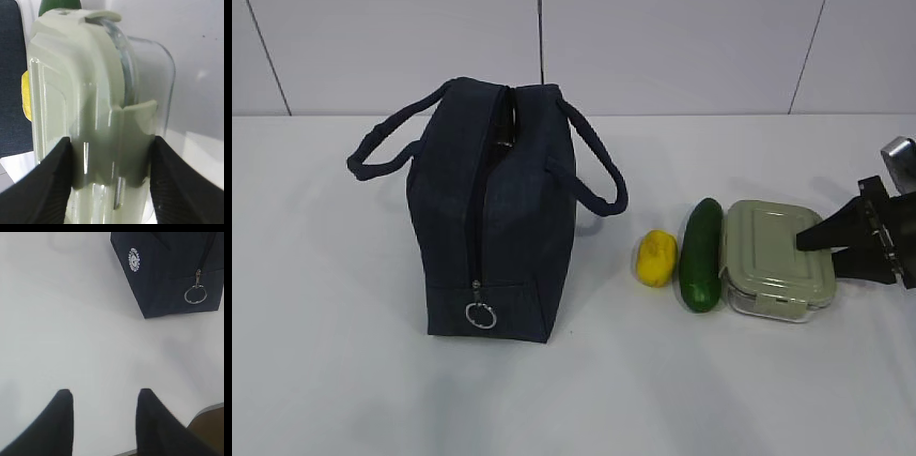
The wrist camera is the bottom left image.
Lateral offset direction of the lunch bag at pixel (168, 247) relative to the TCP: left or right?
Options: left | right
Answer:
right
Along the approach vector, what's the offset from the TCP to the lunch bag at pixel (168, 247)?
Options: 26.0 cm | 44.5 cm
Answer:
26.0 cm
